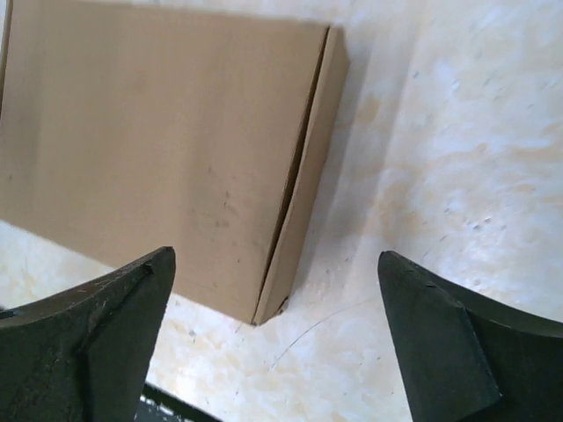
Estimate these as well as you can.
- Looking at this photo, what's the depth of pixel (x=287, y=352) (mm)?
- 272 millimeters.
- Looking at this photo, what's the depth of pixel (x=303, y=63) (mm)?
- 191 millimeters.
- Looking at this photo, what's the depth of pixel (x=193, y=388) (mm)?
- 303 millimeters.
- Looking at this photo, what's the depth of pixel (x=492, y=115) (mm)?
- 217 millimeters.
